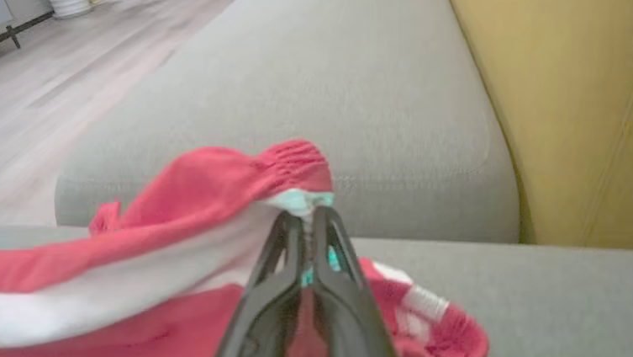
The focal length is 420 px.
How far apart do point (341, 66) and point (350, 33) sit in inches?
5.65

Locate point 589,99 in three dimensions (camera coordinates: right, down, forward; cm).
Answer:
(21.9, -6.3, 33.7)

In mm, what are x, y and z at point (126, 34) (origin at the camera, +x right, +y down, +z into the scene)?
(-1094, -830, 2356)

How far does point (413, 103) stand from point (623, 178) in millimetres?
226

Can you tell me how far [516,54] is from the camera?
0.489m

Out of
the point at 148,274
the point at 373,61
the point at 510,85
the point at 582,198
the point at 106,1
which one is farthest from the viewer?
the point at 106,1

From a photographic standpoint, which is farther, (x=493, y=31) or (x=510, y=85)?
(x=493, y=31)

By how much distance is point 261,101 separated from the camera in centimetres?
52.0

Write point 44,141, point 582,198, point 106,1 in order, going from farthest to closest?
point 106,1 → point 44,141 → point 582,198

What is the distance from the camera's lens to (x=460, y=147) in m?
0.436

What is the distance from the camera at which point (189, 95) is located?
1.845 feet

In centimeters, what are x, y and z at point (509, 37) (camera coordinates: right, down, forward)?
(24.0, -17.6, 52.7)

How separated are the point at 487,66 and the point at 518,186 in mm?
238

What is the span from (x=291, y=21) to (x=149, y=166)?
430mm

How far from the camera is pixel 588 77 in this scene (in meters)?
0.332

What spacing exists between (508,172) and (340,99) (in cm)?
20.4

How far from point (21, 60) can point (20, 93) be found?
61.2cm

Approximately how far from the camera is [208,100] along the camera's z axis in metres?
0.540

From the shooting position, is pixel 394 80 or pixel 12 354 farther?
pixel 394 80

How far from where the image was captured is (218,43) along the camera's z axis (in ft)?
2.398

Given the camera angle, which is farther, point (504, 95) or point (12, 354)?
point (504, 95)

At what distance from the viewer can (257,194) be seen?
126 mm

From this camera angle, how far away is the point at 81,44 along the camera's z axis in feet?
7.628
